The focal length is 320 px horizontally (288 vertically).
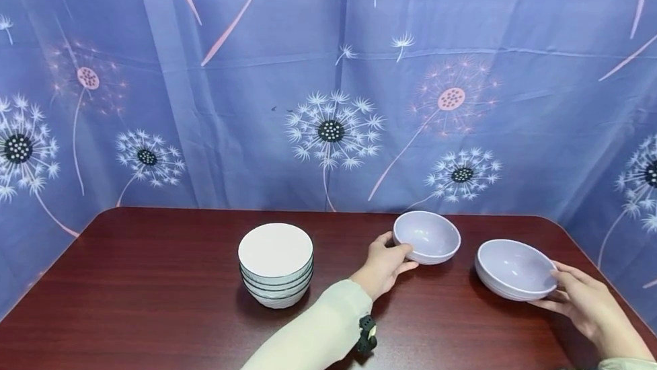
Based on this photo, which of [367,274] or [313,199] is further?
[313,199]

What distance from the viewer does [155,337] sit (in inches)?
18.17

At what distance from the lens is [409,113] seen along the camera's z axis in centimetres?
54.3

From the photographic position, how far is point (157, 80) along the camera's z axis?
1.668ft

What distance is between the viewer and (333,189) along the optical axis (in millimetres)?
672

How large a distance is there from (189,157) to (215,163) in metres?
0.05

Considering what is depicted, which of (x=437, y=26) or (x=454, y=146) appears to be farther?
(x=454, y=146)

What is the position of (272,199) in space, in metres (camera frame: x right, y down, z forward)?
(-0.124, 0.036, 0.698)

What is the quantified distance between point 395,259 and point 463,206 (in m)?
0.29

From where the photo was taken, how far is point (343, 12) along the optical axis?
0.45 metres

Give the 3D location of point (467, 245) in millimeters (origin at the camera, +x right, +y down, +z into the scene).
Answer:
(274, 134, 659)

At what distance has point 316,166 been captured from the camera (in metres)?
0.63

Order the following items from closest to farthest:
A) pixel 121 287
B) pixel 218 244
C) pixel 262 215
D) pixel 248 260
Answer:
1. pixel 248 260
2. pixel 121 287
3. pixel 218 244
4. pixel 262 215

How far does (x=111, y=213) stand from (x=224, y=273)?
34.1 centimetres

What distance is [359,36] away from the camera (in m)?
0.46

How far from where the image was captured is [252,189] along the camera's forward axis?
67.5 cm

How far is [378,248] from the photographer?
0.53 m

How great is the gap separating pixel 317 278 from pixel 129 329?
0.998 feet

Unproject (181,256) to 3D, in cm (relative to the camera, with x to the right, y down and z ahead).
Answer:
(-29.0, 15.7, 61.3)

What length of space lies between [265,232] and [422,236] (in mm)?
293

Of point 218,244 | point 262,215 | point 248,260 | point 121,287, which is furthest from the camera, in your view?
point 262,215

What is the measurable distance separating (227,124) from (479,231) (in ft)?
1.88
